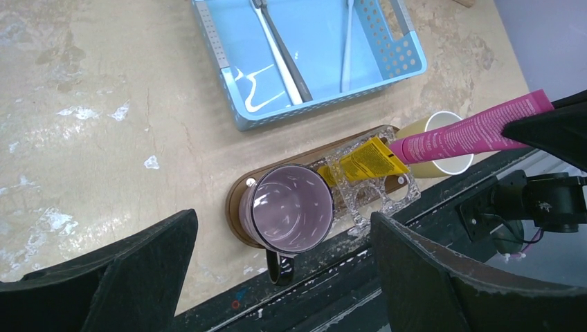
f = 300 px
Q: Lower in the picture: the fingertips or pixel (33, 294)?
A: Pixel (33, 294) is lower in the picture.
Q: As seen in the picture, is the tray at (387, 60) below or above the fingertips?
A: In the picture, the tray at (387, 60) is above the fingertips.
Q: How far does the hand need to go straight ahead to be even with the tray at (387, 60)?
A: The tray at (387, 60): 371 mm.
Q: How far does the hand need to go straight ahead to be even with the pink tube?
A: The pink tube: 101 mm.
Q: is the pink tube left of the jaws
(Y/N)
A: N
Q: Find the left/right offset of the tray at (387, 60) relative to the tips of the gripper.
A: 154 mm right, roughly.
